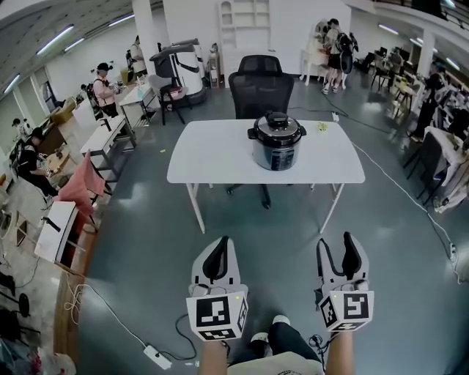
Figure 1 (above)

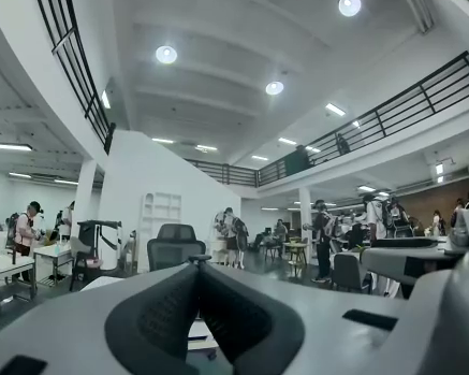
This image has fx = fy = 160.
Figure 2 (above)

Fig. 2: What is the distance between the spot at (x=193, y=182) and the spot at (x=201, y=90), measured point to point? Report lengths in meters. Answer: ~4.18 meters
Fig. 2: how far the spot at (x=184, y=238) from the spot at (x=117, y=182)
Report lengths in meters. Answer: ~3.48 meters
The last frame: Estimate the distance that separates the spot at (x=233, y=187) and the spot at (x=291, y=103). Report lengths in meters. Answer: ~4.58 meters
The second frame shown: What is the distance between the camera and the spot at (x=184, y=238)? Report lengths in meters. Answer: ~1.42 meters
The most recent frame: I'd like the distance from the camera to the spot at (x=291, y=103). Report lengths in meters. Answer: ~6.85 meters
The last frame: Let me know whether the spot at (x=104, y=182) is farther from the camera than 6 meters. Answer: no
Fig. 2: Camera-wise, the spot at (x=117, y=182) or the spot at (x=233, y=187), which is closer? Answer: the spot at (x=117, y=182)
